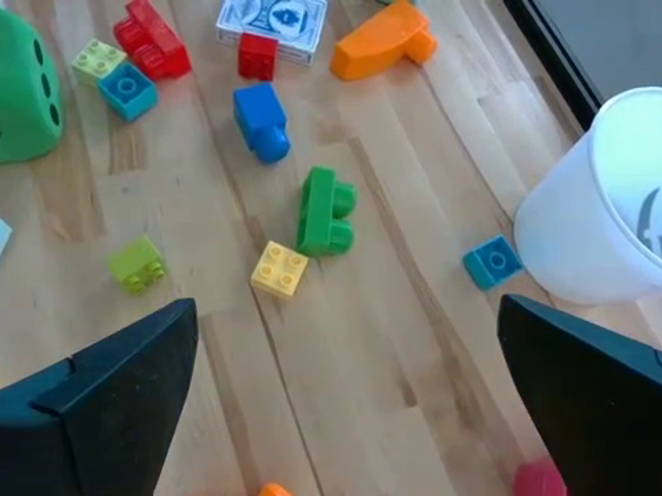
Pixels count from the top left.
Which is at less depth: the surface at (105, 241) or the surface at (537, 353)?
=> The surface at (537, 353)
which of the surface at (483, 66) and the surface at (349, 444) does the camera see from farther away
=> The surface at (483, 66)
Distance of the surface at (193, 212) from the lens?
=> Approximately 34.7 centimetres
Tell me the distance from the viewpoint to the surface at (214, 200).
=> Approximately 35.4 centimetres
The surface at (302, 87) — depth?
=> Approximately 40.8 centimetres
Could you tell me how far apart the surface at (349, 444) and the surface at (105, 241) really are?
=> Approximately 22.7 centimetres
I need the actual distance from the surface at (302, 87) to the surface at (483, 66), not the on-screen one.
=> Approximately 19.2 centimetres
